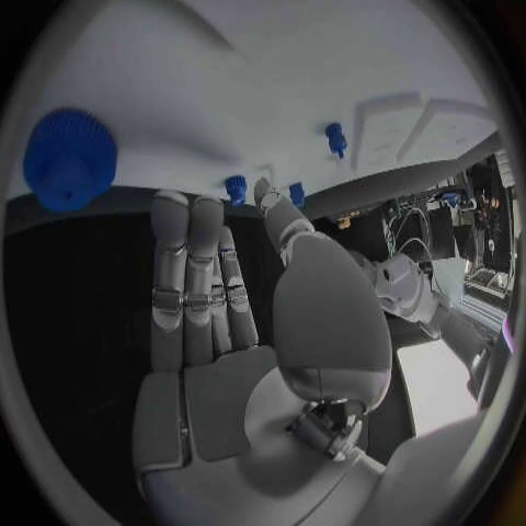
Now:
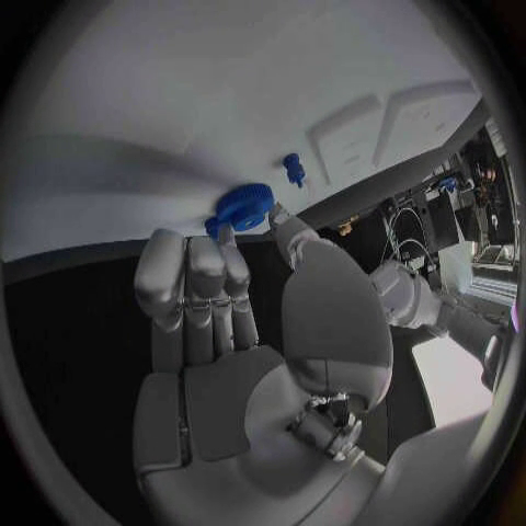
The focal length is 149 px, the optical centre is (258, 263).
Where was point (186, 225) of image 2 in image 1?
[205, 182]
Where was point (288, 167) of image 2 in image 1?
[331, 135]
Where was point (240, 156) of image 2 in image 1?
[292, 108]
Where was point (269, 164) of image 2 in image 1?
[311, 130]
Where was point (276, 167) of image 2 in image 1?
[318, 134]
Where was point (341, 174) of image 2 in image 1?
[367, 161]
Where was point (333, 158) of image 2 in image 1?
[369, 141]
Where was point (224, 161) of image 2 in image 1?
[274, 108]
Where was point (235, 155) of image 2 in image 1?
[288, 104]
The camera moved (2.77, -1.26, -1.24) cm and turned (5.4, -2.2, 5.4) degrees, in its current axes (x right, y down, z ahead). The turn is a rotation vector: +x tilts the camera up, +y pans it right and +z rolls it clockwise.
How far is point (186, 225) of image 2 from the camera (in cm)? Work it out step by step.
In image 1: (205, 182)
Lens distortion: too large to triangulate
Depth ~ 15.0 cm
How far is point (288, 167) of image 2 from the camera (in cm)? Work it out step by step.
In image 1: (331, 135)
Lens distortion: too large to triangulate
Depth ~ 10.3 cm
